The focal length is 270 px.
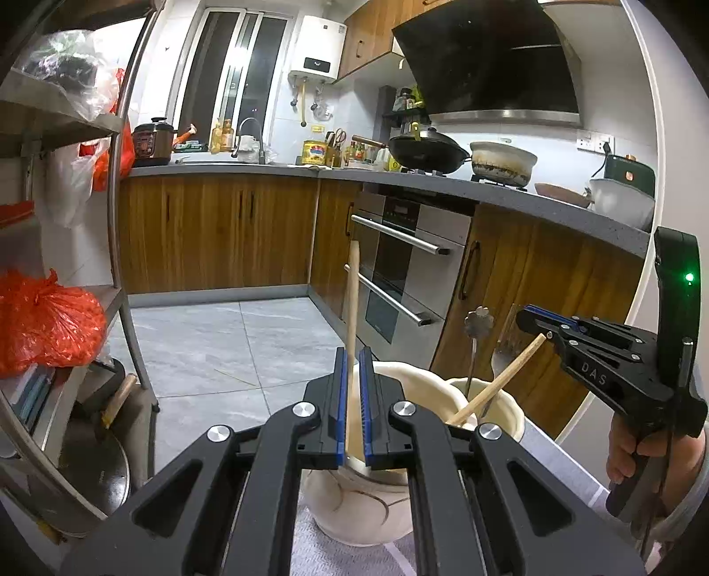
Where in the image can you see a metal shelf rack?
[114, 301]

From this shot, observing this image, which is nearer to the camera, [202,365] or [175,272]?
[202,365]

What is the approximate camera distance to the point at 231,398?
862 millimetres

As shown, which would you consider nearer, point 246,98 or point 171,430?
point 171,430

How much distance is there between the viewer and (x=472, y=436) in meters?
0.07

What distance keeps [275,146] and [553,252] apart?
1879 millimetres

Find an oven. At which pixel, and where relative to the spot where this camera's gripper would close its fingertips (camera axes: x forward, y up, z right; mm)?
(399,275), offset (752, 86, 157)

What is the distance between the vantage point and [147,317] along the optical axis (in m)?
1.18

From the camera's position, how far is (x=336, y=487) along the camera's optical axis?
102mm

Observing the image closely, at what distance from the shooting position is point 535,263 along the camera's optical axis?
1.518 feet

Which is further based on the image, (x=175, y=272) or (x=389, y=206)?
(x=175, y=272)

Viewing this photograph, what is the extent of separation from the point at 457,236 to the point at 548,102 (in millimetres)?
775

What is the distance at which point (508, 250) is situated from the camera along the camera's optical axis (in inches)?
20.47

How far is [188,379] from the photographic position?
34.87 inches

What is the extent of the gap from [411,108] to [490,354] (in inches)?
56.14

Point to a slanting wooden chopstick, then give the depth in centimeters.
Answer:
[496, 381], 11.2 centimeters

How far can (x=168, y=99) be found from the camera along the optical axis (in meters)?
1.13

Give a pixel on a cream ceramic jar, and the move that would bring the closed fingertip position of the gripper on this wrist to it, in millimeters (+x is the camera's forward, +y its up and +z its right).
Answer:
[355,510], offset (-32, -69, 2)

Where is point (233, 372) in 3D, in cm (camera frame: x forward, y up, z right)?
(99.1, -32.7, -47.3)

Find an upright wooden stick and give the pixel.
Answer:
(353, 301)

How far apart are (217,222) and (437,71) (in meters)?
1.38

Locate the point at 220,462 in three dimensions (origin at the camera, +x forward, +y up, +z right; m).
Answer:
(0.052, -0.042, -0.032)
